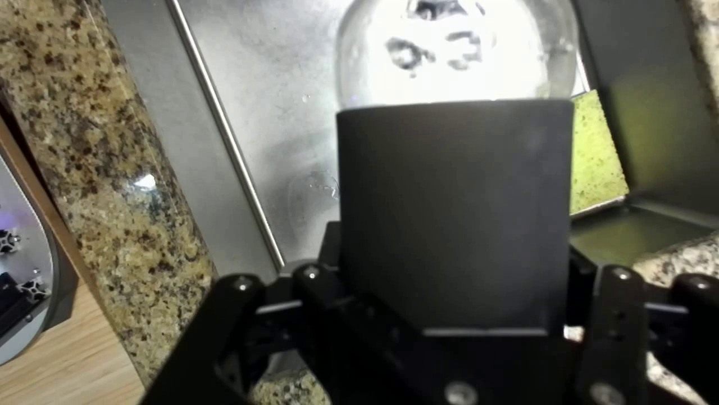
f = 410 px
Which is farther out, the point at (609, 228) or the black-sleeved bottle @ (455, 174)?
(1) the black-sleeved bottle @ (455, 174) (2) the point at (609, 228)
(2) the point at (609, 228)
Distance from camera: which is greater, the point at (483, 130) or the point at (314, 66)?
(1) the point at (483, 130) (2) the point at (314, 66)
(2) the point at (314, 66)
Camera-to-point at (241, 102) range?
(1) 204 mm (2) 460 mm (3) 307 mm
(2) 460 mm
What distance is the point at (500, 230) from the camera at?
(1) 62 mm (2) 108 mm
(2) 108 mm
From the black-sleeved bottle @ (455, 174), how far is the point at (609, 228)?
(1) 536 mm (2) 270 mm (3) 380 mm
(3) 380 mm
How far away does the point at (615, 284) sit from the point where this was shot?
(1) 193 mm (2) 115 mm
(2) 115 mm
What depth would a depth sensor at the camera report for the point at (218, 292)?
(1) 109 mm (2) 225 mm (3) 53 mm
(1) 109 mm
